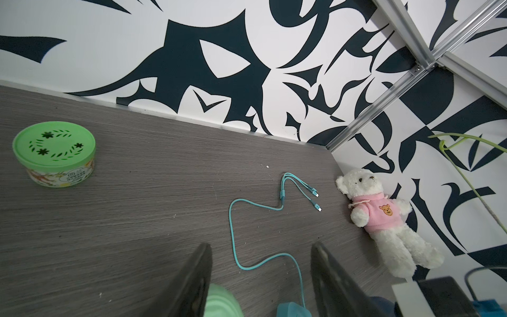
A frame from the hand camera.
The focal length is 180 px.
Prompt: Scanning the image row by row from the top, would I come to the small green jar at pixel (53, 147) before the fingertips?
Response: yes

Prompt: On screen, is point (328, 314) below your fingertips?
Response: yes

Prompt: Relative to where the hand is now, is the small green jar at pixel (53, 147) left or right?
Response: left

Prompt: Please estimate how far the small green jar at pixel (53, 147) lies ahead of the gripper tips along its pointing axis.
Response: ~12.9 centimeters

